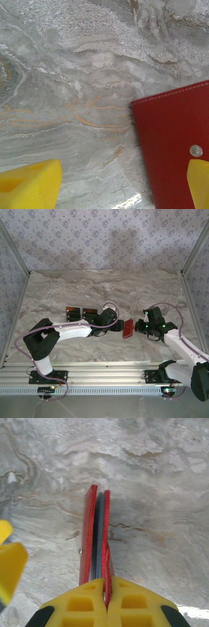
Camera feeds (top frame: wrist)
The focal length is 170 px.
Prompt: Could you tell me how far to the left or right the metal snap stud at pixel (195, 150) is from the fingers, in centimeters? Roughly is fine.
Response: Right: 6 centimeters.

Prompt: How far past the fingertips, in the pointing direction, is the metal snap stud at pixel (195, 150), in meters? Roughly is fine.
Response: 0.04 meters.

